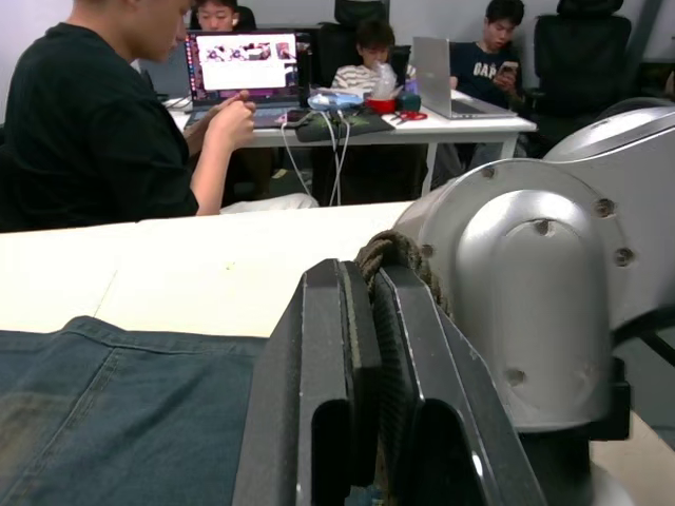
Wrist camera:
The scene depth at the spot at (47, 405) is 283 mm.
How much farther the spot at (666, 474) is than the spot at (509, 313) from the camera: 113 mm.
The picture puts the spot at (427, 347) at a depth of 65 mm.
